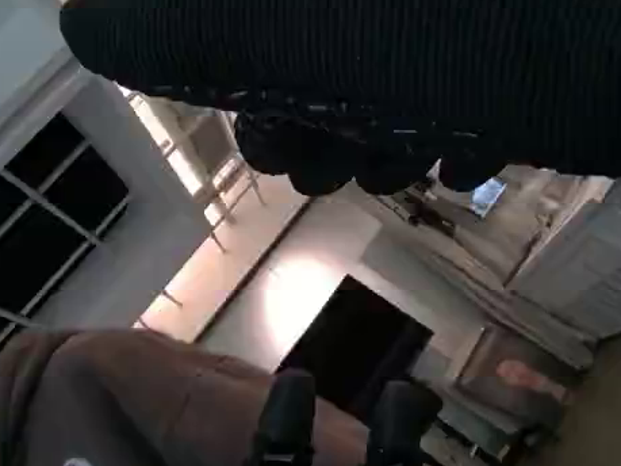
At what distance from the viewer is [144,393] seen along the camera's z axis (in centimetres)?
38.2

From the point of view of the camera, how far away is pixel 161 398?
37.7cm

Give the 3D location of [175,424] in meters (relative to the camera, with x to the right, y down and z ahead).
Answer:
(-0.091, 0.129, 0.365)

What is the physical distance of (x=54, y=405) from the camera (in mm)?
385

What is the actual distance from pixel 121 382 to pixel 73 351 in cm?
4.7

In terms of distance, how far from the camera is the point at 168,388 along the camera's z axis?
381 millimetres

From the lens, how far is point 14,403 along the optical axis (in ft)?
1.299

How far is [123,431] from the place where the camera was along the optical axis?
0.371 m

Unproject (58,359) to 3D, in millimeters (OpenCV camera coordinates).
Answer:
(-184, 93, 400)

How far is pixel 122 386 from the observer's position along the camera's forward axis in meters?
0.384

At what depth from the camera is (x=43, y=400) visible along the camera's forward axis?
39.2cm

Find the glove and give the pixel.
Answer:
(433, 45)
